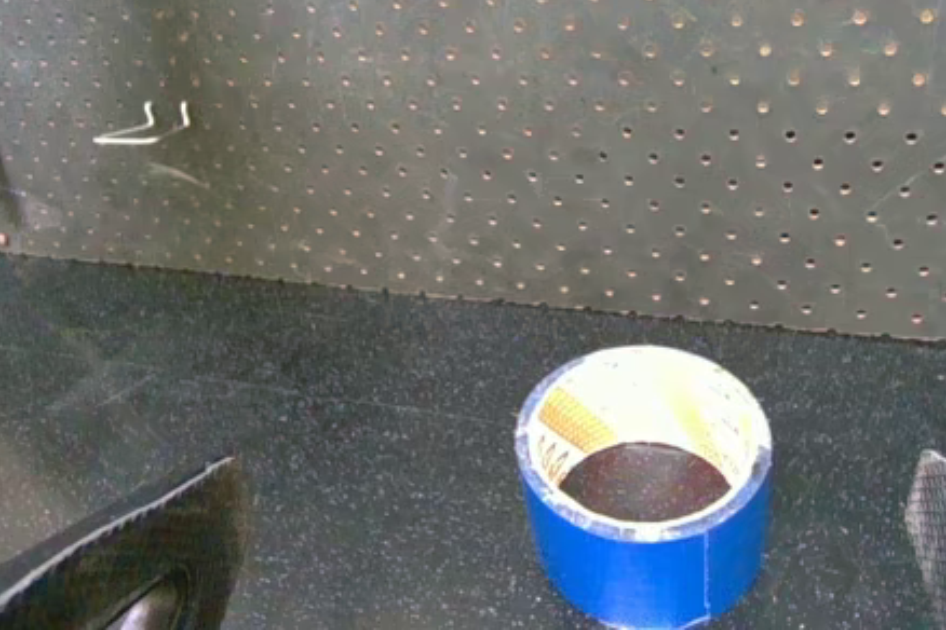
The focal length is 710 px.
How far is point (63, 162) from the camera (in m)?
0.472
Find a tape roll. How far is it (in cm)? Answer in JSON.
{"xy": [653, 574], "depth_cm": 22.3}
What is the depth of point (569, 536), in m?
0.231
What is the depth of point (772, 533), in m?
0.267
